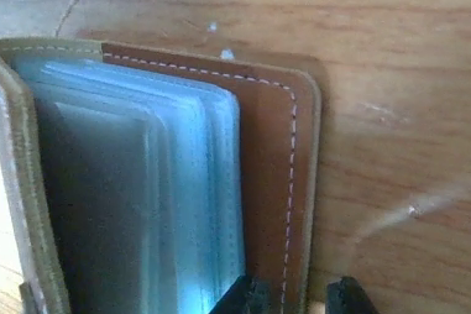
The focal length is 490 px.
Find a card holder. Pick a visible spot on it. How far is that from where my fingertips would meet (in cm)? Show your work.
Where the fingertips would meet: pixel (302, 296), depth ~ 9.6 cm
Card holder: pixel (68, 132), depth ~ 10.3 cm
Ahead = object depth - fingertip depth = 10.3 - 9.6 = 0.7 cm
Right of the fingertips ~ -5.0 cm
Down from the fingertips ~ -3.2 cm
Straight-line distance = sqrt(ahead**2 + right**2 + down**2) = sqrt(0.7**2 + (-5.0)**2 + (-3.2)**2) = 6.0 cm
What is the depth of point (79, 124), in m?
0.102
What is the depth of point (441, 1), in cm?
7.2
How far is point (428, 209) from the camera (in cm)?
8.2
